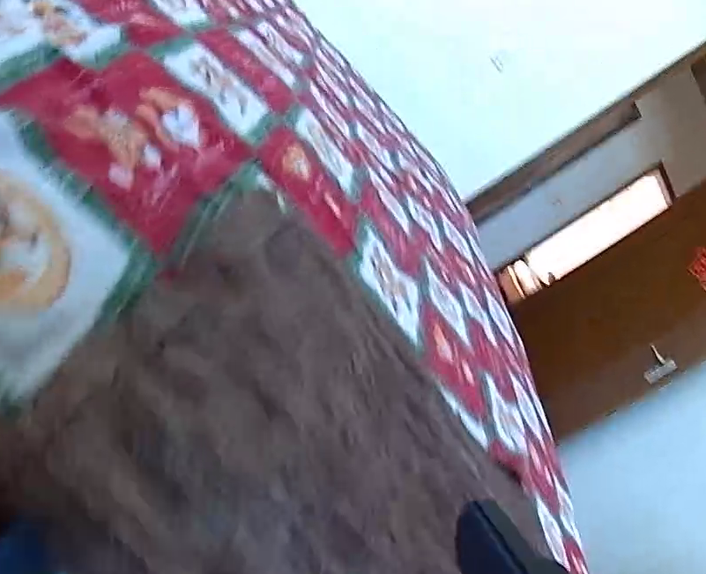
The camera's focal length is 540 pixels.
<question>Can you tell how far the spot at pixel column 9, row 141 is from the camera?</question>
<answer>0.15 metres, roughly.</answer>
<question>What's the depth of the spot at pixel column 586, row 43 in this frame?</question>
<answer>The spot at pixel column 586, row 43 sits about 2.05 metres away.</answer>
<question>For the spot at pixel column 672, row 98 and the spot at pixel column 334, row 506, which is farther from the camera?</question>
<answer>The spot at pixel column 672, row 98, it's more distant.</answer>
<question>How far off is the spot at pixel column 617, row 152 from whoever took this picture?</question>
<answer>3.91 metres, roughly.</answer>
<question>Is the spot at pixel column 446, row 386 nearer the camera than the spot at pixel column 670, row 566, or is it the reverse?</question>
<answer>The spot at pixel column 446, row 386 is the nearer one.</answer>
